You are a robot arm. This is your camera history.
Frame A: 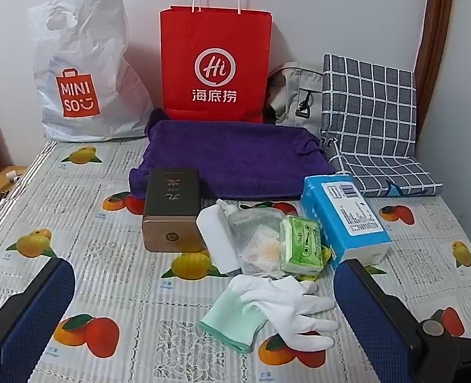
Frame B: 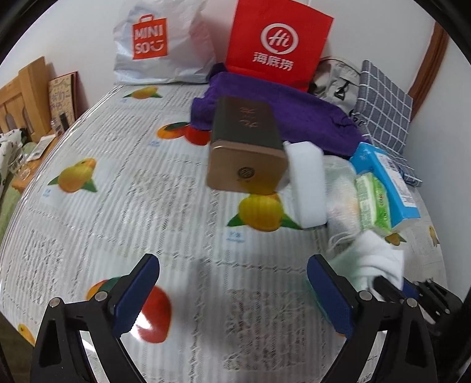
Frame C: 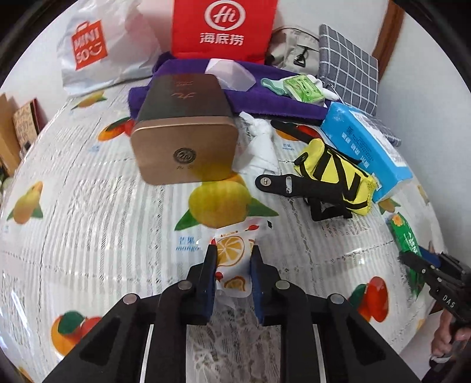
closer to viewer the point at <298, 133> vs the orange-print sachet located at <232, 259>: the orange-print sachet located at <232, 259>
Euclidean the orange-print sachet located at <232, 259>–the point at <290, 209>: 8 centimeters
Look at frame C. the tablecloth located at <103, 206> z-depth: 13 centimeters
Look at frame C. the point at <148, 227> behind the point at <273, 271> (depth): 4 centimeters
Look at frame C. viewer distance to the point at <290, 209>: 16 centimeters
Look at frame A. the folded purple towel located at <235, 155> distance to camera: 63 centimeters
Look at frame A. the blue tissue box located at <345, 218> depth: 44 centimeters
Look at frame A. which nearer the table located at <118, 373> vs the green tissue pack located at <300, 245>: the table
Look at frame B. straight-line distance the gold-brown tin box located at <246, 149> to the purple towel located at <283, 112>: 25 centimeters
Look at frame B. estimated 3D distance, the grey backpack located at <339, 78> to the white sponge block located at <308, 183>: 45 centimeters
